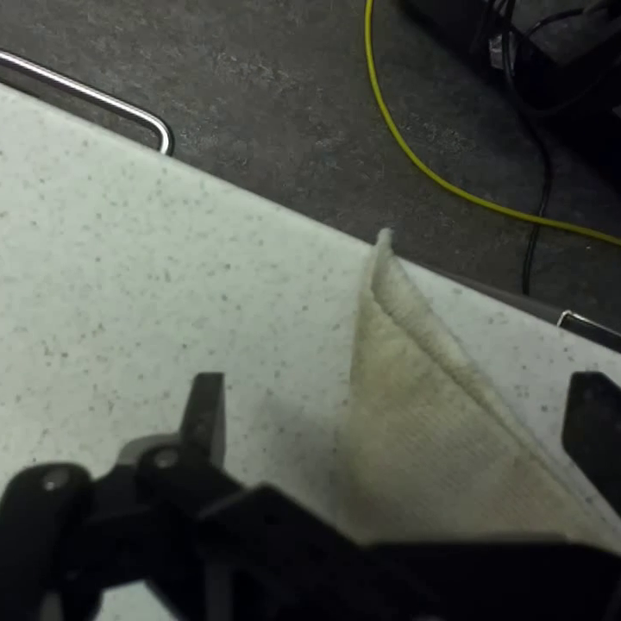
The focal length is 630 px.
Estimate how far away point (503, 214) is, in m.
0.99
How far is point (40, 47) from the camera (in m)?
1.05
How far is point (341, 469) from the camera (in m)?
0.19
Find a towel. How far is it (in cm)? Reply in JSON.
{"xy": [449, 473], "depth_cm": 18.7}
